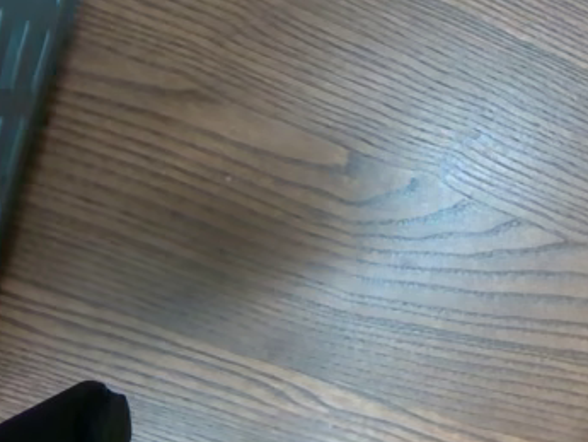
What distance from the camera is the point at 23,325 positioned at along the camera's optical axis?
12.04 inches

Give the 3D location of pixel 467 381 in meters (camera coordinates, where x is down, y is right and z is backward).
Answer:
(0.092, 0.099, -0.306)

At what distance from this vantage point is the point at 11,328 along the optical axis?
30.6cm

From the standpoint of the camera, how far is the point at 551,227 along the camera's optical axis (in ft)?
0.96

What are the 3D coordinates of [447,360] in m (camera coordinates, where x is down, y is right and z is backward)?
(0.079, 0.087, -0.304)

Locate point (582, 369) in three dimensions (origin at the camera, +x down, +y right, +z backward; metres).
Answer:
(0.088, 0.169, -0.303)

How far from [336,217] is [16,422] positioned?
0.22 m

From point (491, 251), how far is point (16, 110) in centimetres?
23.2

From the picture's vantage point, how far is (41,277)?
0.30 m

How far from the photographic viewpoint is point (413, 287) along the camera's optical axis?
11.77 inches

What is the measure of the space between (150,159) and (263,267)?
78mm

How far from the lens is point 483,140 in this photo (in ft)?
0.94

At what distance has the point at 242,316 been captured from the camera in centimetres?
30.3

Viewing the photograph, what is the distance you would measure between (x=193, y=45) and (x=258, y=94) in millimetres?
39

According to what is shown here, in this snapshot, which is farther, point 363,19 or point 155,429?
point 155,429

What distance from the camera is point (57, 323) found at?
0.30 meters

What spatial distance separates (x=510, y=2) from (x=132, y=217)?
0.23 meters

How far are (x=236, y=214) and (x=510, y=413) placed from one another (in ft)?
0.64

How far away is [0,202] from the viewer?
0.827 ft

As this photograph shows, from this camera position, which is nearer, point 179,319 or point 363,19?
point 363,19
